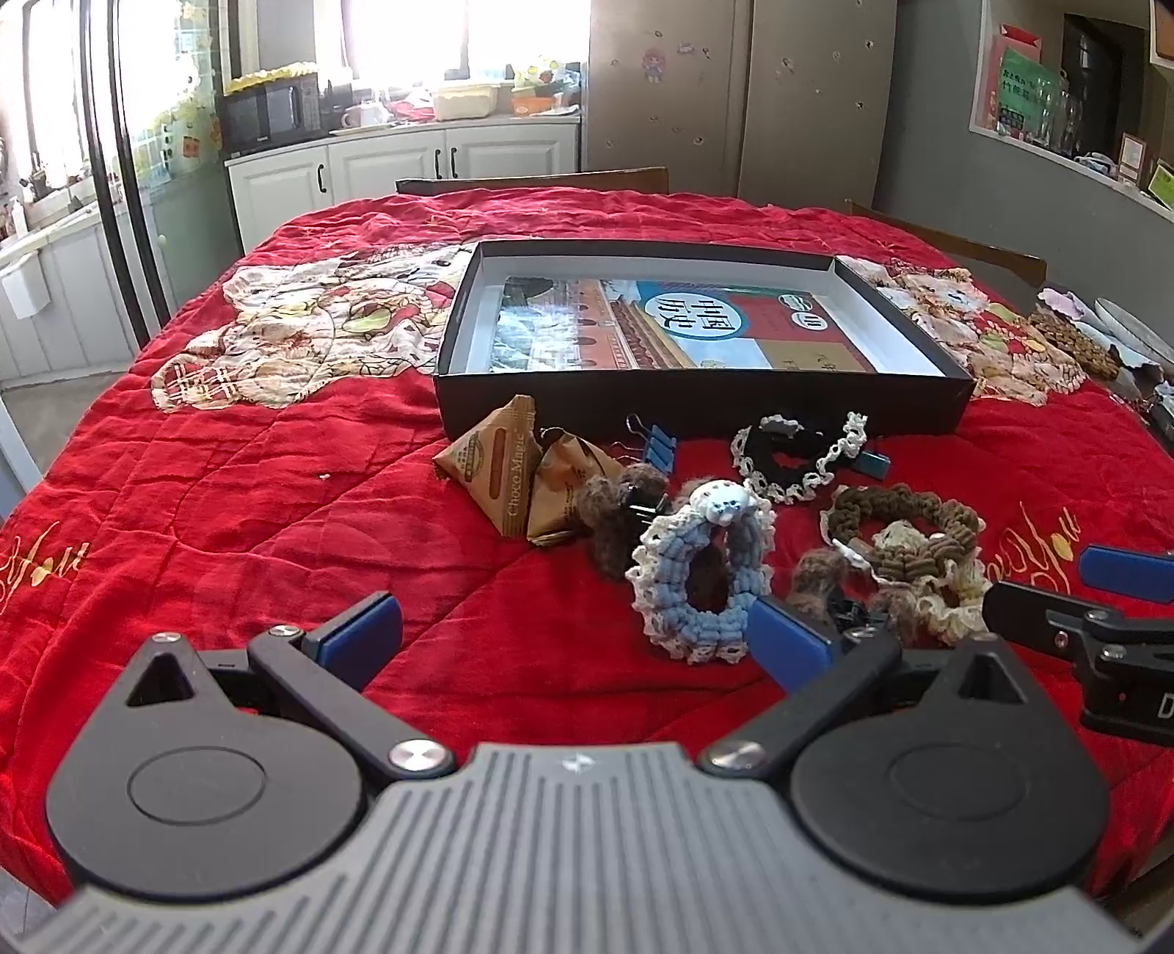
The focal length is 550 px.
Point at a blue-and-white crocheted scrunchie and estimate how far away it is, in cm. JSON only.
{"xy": [695, 634], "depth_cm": 18.0}
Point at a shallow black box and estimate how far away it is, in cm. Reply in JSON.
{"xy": [690, 402], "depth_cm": 27.1}
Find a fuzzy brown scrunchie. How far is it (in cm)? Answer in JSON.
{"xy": [858, 505], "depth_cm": 23.3}
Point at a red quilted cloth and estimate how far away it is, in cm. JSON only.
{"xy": [221, 525], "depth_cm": 23.2}
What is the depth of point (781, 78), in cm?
118.0
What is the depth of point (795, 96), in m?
1.212
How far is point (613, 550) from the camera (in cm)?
21.1
